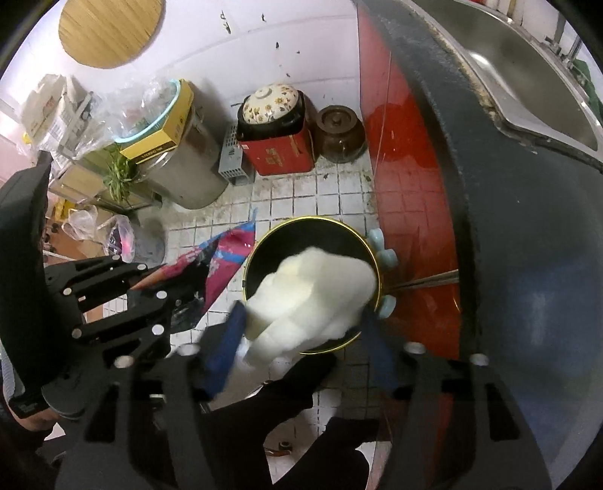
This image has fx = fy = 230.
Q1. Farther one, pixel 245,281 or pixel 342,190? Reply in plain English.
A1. As for pixel 245,281 and pixel 342,190, the farther away is pixel 342,190.

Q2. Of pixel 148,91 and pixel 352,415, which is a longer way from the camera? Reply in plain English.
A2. Of pixel 148,91 and pixel 352,415, the one with the larger depth is pixel 352,415.

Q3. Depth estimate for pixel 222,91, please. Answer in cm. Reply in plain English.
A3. The distance between the lens and pixel 222,91 is 77.9 cm.

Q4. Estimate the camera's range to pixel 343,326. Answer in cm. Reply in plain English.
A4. In camera coordinates, pixel 343,326 has a depth of 10.7 cm.

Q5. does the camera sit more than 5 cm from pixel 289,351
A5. yes

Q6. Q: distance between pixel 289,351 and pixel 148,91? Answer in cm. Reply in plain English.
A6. The actual distance between pixel 289,351 and pixel 148,91 is close to 83.0 cm.

